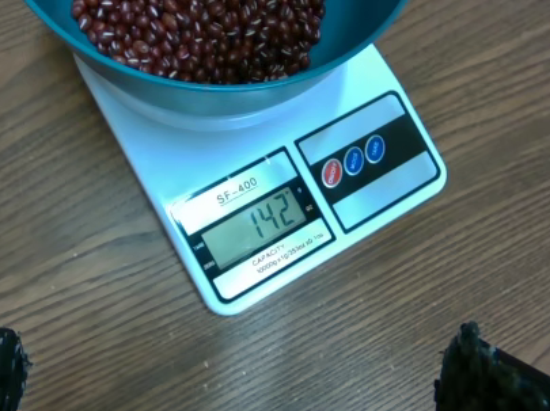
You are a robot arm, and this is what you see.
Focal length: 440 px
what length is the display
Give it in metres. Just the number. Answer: 0.051
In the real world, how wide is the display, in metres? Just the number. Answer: 0.021
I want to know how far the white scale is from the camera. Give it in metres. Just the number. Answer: 0.228
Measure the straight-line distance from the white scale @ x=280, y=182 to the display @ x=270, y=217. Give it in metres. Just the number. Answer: 0.019
